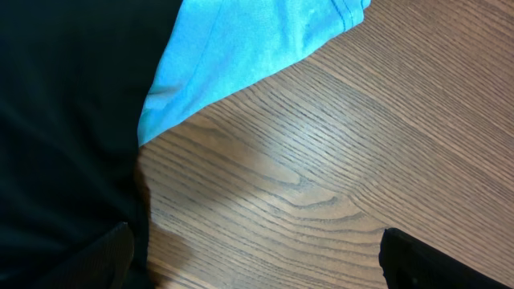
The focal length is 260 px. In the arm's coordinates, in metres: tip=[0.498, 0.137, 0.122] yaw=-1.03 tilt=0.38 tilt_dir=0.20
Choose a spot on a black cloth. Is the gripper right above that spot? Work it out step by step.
Black cloth: at (83, 46)
Spot straight below the gripper: (236, 170)
Offset right in the image ≈ -0.110 m
Offset up in the image ≈ 0.092 m
Image right, in the arm's axes = (cos(yaw), sin(yaw)) = (cos(-1.03), sin(-1.03)) = (0.515, -0.857)
Image up, in the arm's axes = (-sin(yaw), cos(yaw)) = (0.857, 0.515)
Move = offset right · image right + offset up · image up = -0.110 · (0.515, -0.857) + 0.092 · (0.857, 0.515) = (0.022, 0.142) m
New position = tip + move = (0.498, 0.137) + (0.022, 0.142) = (0.520, 0.279) m
Distance to move = √(0.022² + 0.142²) = 0.144 m
Lined up (within 0.02 m)? 0.144 ≥ 0.02, so no
